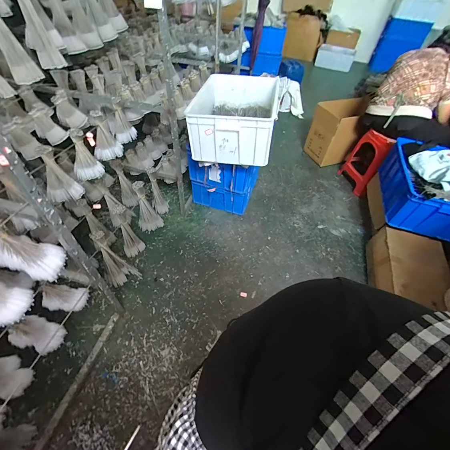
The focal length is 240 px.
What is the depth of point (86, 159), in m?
0.93
